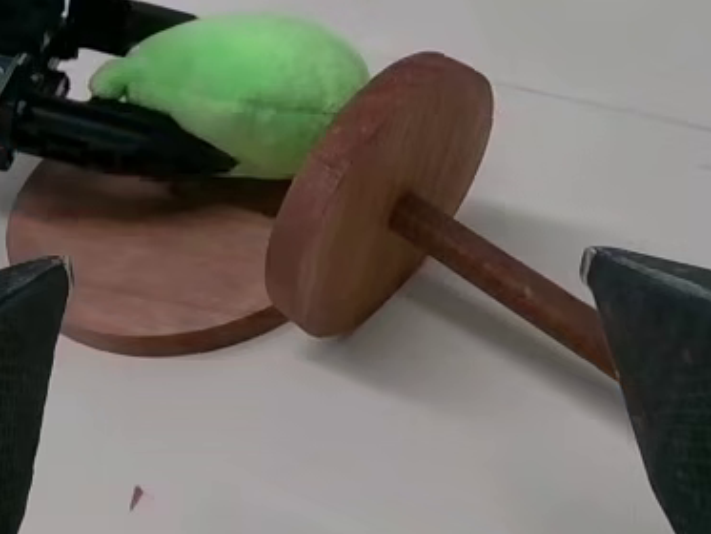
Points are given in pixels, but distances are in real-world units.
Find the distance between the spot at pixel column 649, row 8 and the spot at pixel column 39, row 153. 288 millimeters
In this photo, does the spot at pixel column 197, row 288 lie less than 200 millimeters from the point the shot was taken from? no
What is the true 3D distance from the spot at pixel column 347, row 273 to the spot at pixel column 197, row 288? 62 millimeters
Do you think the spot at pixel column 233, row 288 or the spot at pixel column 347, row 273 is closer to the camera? the spot at pixel column 347, row 273
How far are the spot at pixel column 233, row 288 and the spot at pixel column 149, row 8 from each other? 113 millimeters
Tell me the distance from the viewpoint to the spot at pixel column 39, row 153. 252 millimeters
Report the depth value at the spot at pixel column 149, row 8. 270 millimeters
